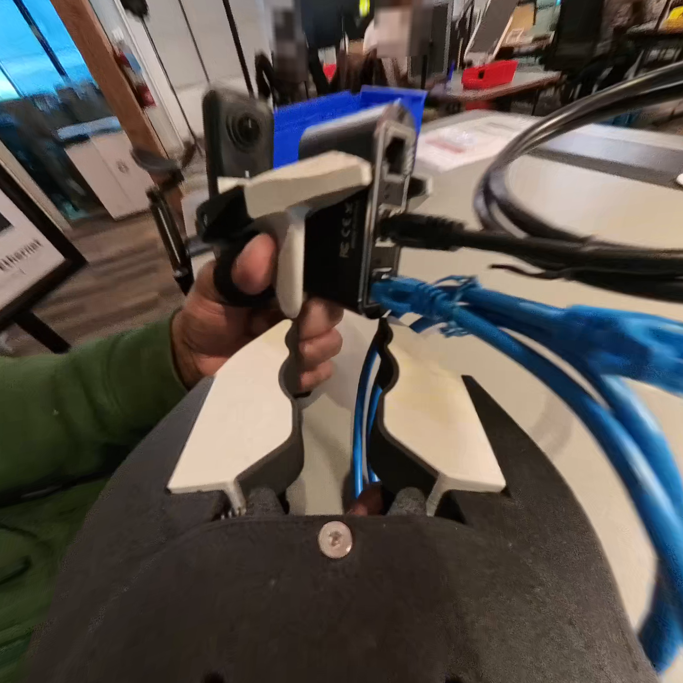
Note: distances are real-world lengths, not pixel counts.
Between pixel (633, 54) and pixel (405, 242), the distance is four hundred sixty-three centimetres.
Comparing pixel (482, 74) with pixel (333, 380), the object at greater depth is pixel (482, 74).
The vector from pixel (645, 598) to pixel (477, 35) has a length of three hundred thirty-five centimetres.
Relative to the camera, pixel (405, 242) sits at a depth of eleven centimetres.
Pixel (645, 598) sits twelve centimetres from the camera.
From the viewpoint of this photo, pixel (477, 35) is two hundred twenty centimetres away.
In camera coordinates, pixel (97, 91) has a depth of three hundred fifty-five centimetres.
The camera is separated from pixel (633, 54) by two hundred seventy-one centimetres.
